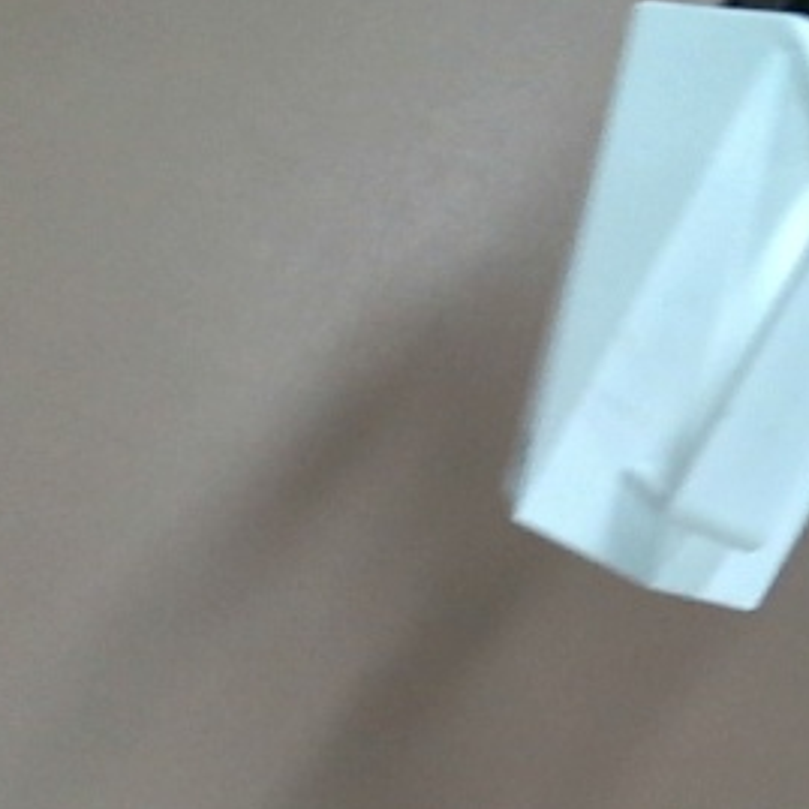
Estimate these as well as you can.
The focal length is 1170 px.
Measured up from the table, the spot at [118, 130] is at 0 mm.
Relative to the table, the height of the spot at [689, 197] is 382 mm.
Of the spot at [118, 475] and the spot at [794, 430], the spot at [794, 430] is higher.
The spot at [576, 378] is 355 mm above the table.
